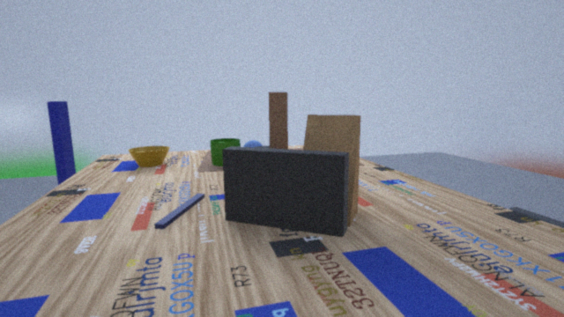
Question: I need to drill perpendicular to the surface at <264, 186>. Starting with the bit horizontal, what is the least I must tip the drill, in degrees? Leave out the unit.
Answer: 0

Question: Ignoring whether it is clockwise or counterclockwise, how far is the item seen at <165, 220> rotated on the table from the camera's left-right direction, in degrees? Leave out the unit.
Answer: 81

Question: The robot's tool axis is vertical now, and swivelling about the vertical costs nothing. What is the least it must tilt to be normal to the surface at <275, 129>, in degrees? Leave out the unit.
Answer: 90

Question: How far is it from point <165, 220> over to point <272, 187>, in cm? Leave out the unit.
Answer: 15.4

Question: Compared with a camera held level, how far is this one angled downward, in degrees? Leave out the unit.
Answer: 10

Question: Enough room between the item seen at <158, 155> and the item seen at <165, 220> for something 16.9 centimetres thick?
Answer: yes

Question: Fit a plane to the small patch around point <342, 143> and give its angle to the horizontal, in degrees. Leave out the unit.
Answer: 67

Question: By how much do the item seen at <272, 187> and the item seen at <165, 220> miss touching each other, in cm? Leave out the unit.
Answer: 7.0

